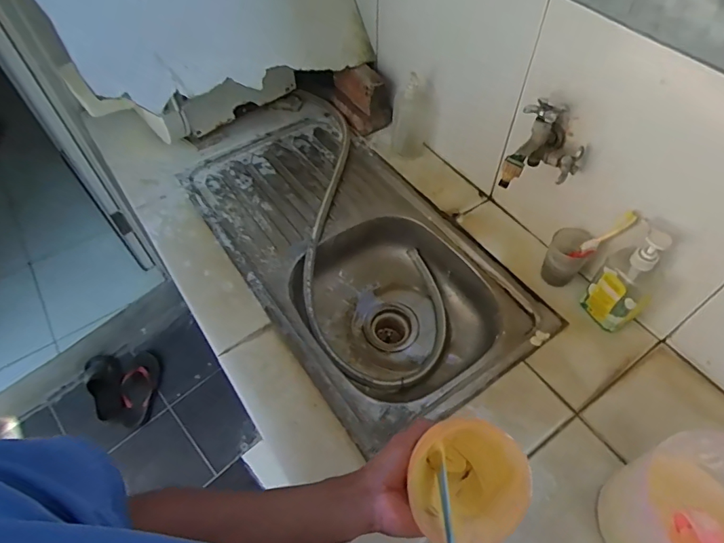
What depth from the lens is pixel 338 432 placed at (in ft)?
2.27

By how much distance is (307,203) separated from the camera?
93.9 cm

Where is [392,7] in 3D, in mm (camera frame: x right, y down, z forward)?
(60, -515, 902)

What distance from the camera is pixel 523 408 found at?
691 millimetres

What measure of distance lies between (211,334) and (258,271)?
0.15 m

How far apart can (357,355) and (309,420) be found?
0.601 ft

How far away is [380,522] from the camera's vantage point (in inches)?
17.17

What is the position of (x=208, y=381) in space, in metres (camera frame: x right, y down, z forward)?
(-0.536, 0.386, 1.615)

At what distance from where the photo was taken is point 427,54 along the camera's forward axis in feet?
2.85

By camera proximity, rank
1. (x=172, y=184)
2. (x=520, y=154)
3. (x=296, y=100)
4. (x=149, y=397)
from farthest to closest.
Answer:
1. (x=149, y=397)
2. (x=296, y=100)
3. (x=172, y=184)
4. (x=520, y=154)

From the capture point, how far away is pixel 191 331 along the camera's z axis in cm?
172.0

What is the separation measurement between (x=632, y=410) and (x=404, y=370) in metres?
0.36

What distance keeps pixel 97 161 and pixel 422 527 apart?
114.7cm

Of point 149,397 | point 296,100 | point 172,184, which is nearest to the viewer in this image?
point 172,184

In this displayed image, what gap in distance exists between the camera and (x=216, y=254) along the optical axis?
33.97 inches

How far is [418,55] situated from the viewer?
0.88 metres

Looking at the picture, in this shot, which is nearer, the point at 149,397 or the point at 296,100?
the point at 296,100

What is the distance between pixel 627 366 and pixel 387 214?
49.0 cm

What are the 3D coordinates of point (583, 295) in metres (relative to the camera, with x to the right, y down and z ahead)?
(0.375, 0.041, 0.780)

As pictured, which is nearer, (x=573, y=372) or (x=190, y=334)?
(x=573, y=372)

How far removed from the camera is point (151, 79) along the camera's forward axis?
2.522 ft

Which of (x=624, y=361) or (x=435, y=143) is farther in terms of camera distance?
(x=435, y=143)
